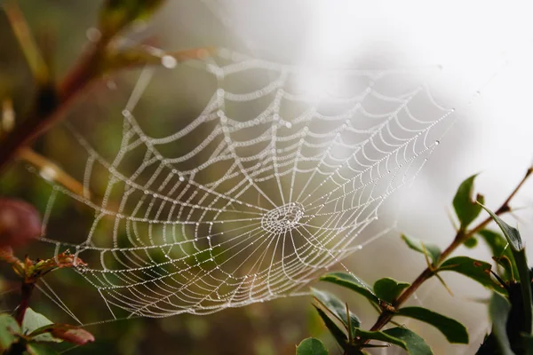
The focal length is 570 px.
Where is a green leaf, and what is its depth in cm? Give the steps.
Pixel: (438, 323)
Endpoints: (401, 308), (467, 336)
Size in the image = sqrt((467 - 401)^2 + (336 - 308)^2) = 72 px
Physical size: about 2.6 cm
Distance = focal length * physical size / size in the image = 570 * 2.6 / 72 = 20.6 cm
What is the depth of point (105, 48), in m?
0.195
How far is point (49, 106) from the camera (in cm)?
19.4
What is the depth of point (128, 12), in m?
0.193
